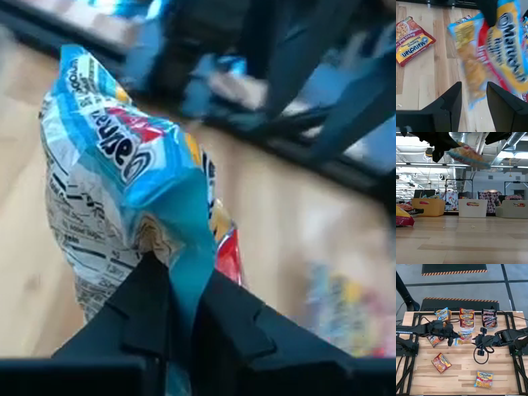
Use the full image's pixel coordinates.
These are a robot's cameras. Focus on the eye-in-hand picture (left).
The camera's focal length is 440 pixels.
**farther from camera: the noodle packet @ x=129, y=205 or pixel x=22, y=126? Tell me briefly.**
Pixel x=22, y=126 lies farther out.

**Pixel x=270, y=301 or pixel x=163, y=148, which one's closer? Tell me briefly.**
Pixel x=163, y=148 sits closer.

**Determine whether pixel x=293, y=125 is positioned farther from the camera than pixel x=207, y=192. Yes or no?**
Yes

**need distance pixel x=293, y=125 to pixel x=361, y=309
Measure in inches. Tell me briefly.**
Around 10.6 in.

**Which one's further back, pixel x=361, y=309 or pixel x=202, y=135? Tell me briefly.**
The more distant is pixel x=202, y=135.

